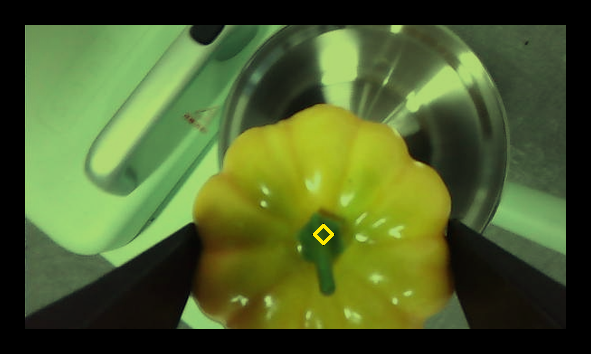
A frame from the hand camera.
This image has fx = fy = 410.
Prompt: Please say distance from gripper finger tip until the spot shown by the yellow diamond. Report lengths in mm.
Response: Approx. 21 mm.

